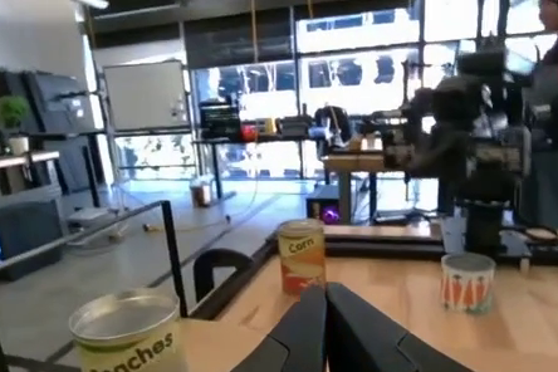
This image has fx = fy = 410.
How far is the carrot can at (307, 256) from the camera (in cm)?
58.3
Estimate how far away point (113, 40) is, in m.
4.68
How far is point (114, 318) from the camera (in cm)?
26.1
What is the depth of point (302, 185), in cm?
436.0
